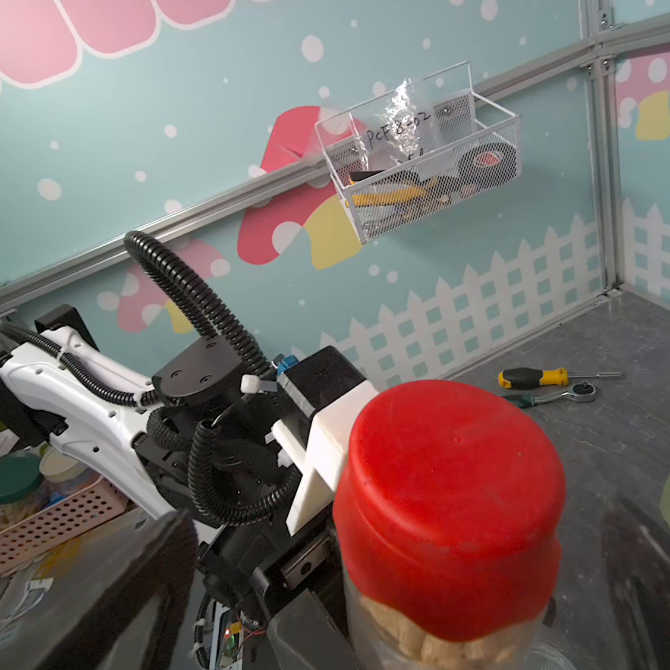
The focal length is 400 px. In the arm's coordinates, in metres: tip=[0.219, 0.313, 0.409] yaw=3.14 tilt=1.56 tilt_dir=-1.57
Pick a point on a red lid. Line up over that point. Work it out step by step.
Red lid: at (451, 487)
Where the gripper would land: (391, 542)
Gap right in the picture ≈ 0.017 m
Gap up in the picture ≈ 0.010 m
Picture right, in the arm's axes = (cos(yaw), sin(yaw)) = (cos(3.14), sin(3.14)) = (-1.000, 0.002)
Picture up, in the arm's axes = (-sin(yaw), cos(yaw)) = (-0.002, -1.000)
Move = gap right × picture right + gap up × picture up = 0.017 × (-1.000, 0.002) + 0.010 × (-0.002, -1.000) = (-0.017, -0.010) m
Target = tip + move = (0.219, 0.313) + (-0.017, -0.010) = (0.202, 0.303) m
Distance to move = √((-0.017)² + (-0.010)²) = 0.01972 m
Lined up to begin with (within 0.02 m)? 0.01972 < 0.02, so yes
